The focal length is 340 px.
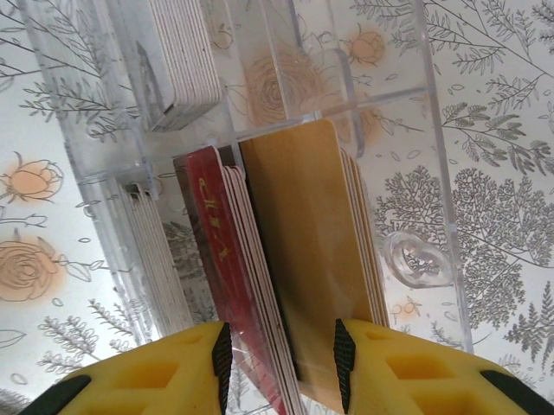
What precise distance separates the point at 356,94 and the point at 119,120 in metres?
0.119

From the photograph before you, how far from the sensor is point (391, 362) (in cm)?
7.0

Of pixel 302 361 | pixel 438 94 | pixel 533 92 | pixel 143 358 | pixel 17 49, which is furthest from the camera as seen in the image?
pixel 533 92

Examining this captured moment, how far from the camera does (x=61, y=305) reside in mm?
149

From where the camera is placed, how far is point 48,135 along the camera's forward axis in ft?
0.463

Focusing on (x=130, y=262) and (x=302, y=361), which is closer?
(x=302, y=361)

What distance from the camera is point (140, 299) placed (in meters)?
0.159

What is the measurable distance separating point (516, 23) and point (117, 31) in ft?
0.766

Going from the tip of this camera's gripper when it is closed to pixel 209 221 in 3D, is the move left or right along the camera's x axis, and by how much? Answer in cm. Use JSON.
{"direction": "left", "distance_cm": 2.3}

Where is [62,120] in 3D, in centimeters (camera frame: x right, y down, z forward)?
(-9.2, -3.7, 14.2)

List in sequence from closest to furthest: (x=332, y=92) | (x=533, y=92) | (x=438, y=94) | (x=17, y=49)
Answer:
(x=17, y=49), (x=332, y=92), (x=438, y=94), (x=533, y=92)

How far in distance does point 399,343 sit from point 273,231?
0.160 ft

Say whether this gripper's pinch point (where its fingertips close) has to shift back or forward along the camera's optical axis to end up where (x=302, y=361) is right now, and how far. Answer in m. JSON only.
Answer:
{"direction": "forward", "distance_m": 0.018}

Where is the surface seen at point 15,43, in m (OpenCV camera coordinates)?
(-0.106, -0.066, 0.134)

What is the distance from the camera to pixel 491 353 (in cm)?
23.5

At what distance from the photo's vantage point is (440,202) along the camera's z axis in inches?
8.17

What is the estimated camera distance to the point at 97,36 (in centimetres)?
14.3

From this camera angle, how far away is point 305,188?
93 millimetres

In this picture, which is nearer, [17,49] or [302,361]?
[302,361]

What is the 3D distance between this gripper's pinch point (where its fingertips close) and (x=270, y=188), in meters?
0.043

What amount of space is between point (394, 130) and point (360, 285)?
0.426 feet

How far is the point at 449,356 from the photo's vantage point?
0.223 ft

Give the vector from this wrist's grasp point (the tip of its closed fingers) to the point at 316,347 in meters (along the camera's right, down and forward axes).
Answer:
(0.010, 0.008, 0.012)

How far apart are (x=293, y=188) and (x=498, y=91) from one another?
191 millimetres

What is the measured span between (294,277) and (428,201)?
13.5 cm

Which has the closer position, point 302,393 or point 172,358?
point 172,358

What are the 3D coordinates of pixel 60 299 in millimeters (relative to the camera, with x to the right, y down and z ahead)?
(-98, 41, 149)
